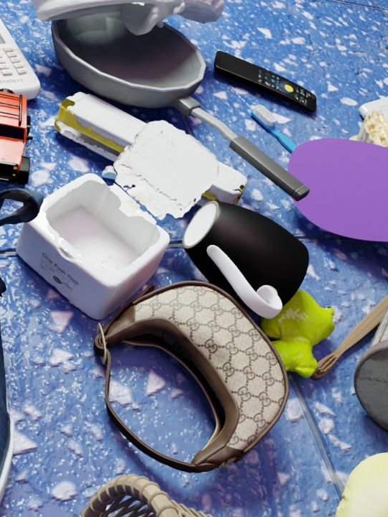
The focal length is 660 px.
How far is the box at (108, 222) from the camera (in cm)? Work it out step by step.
Edge pixels: (192, 137), (56, 290)
True size: about 18.9 cm
Size in the image = sqrt((192 - 56)^2 + (290 - 137)^2) = 205 px
Distance = focal length * true size / size in the image = 660 * 18.9 / 205 = 60.8 cm
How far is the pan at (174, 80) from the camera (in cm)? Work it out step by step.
Edge pixels: (56, 53), (309, 189)
True size: about 32.2 cm
Size in the image = sqrt((309 - 56)^2 + (189 - 53)^2) = 287 px
Distance = focal length * true size / size in the image = 660 * 32.2 / 287 = 74.0 cm
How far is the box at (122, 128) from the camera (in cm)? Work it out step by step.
Edge pixels: (59, 106), (240, 197)
True size: about 21.3 cm
Size in the image = sqrt((240 - 59)^2 + (197 - 106)^2) = 203 px
Distance = focal length * true size / size in the image = 660 * 21.3 / 203 = 69.3 cm
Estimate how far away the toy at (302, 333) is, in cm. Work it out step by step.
Edge pixels: (328, 306), (288, 371)
True size: about 7.3 cm
Size in the image = sqrt((328 - 288)^2 + (371 - 306)^2) = 76 px
Distance = focal length * true size / size in the image = 660 * 7.3 / 76 = 63.4 cm
